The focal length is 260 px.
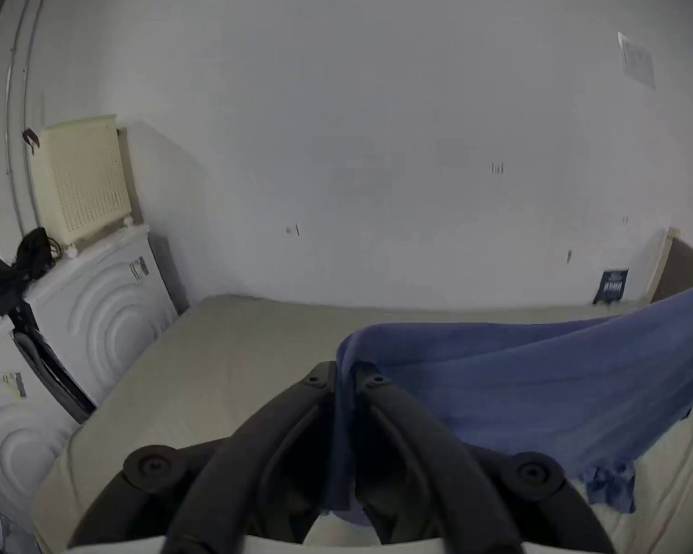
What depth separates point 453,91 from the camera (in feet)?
1.782

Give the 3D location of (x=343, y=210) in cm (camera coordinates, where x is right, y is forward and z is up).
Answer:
(-1.1, 77.2, 20.3)

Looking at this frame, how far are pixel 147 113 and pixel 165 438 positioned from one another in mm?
1121

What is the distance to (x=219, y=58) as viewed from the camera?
57.5 centimetres

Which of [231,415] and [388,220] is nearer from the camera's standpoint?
[231,415]

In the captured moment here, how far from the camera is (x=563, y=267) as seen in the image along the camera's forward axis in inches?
28.05

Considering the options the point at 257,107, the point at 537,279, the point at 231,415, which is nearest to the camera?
the point at 231,415

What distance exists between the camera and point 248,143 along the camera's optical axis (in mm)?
715

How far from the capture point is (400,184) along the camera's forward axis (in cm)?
70.1

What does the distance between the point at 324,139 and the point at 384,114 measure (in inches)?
7.32

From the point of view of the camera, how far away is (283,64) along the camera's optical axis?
575 millimetres

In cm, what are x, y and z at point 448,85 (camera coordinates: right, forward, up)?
(27.6, 53.7, 51.2)

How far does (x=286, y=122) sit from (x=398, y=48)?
1.279ft

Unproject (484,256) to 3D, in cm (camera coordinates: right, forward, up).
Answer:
(44.2, 75.5, 6.1)

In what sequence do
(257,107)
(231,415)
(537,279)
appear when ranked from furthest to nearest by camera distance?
(537,279) → (257,107) → (231,415)

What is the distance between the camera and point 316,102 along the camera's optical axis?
0.624m

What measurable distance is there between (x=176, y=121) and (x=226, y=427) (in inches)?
39.00

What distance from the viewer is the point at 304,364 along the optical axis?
0.664m

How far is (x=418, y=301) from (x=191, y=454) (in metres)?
0.875

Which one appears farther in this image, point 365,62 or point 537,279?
point 537,279

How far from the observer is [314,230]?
2.696 feet

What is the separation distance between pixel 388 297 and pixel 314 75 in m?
0.748

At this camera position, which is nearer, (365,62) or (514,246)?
(365,62)
